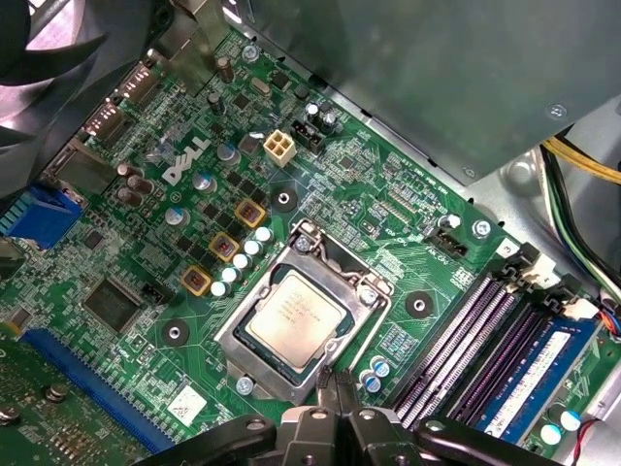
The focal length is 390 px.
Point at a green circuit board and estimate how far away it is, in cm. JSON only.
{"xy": [361, 188], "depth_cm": 17.3}
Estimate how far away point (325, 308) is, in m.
0.161
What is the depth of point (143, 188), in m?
0.168
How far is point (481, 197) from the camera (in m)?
0.182
